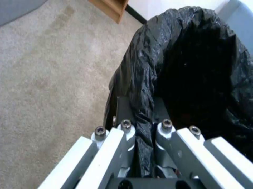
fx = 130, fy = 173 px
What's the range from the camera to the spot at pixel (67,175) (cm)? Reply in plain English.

About 6.0 centimetres from the camera.

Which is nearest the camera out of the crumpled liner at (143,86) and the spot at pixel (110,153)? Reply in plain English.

The closer one is the spot at pixel (110,153).

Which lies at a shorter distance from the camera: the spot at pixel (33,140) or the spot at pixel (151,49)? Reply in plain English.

Looks like the spot at pixel (151,49).

